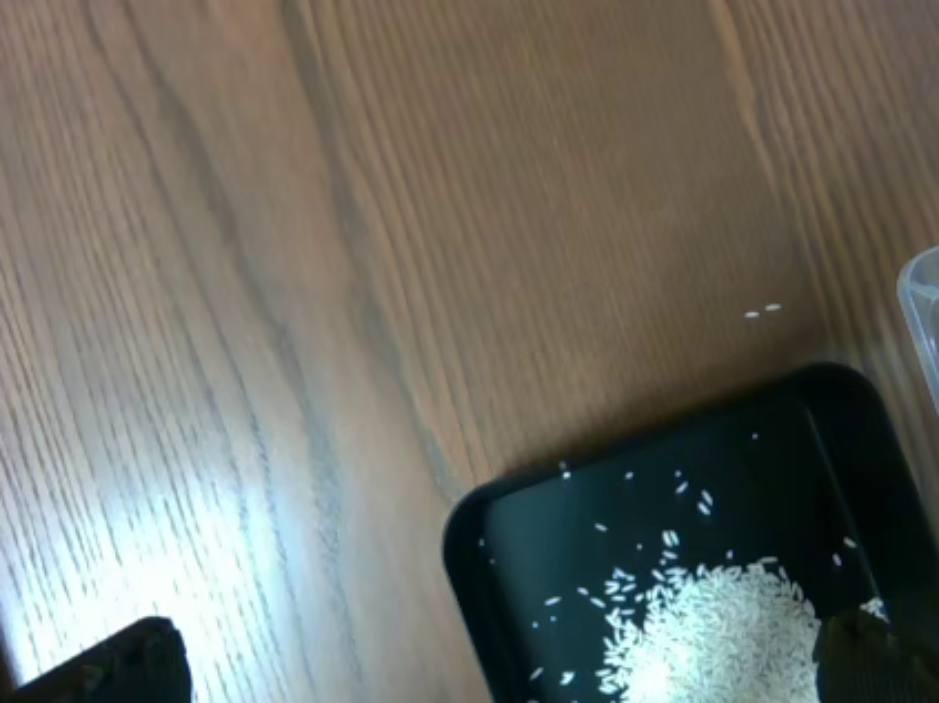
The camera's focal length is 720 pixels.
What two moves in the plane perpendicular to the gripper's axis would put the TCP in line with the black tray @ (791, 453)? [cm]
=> right: 13.1, down: 9.1
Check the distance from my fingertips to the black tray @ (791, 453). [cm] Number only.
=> 26.1
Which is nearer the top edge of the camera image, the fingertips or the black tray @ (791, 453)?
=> the black tray @ (791, 453)
